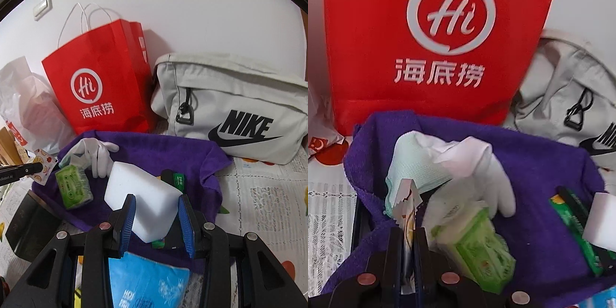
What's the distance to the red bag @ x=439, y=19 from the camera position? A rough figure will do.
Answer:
18 centimeters
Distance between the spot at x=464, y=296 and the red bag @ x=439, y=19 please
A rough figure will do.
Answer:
21 centimeters
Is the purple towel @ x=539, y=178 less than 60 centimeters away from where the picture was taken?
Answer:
yes
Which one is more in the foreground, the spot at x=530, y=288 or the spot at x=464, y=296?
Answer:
the spot at x=464, y=296
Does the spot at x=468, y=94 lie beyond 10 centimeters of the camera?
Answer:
yes
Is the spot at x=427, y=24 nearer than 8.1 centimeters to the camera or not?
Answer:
no
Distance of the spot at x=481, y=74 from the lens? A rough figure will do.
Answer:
24 centimeters
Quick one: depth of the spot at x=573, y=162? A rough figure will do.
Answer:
33 centimeters
